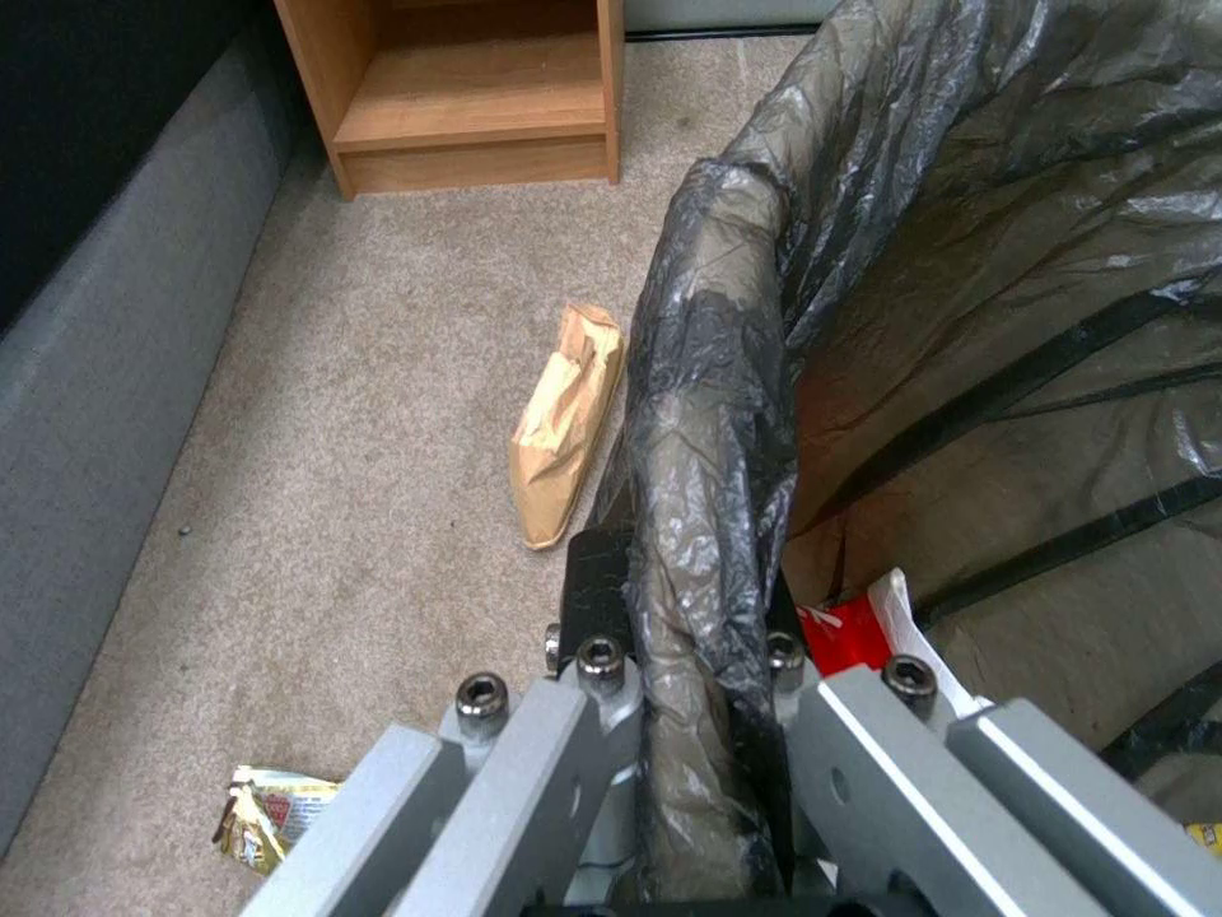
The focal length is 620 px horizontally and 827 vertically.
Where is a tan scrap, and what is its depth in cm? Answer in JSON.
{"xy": [568, 420], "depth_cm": 54.9}
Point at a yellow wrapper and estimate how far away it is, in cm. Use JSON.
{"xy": [274, 814], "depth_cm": 44.9}
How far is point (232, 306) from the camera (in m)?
0.739
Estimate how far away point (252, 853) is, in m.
0.423
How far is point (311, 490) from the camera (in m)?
0.612
